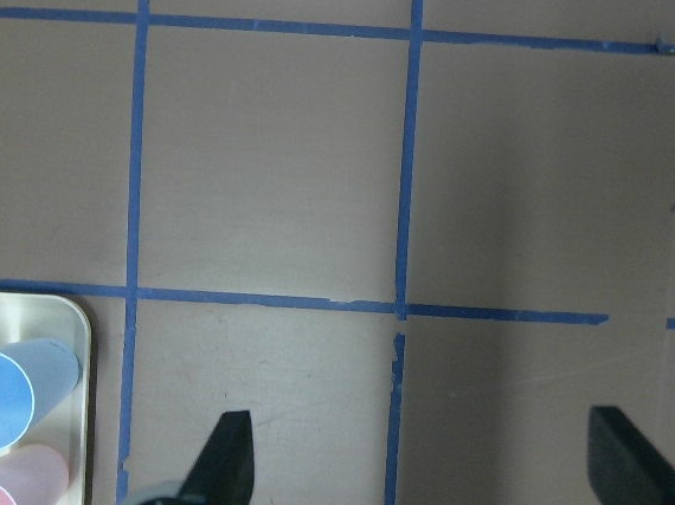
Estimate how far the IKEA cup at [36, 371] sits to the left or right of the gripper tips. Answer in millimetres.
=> 271 mm left or so.
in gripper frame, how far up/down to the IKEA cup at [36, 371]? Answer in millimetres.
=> It's 84 mm down in the gripper's frame.
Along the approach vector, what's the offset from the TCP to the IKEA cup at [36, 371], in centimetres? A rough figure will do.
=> About 24 cm along the axis.
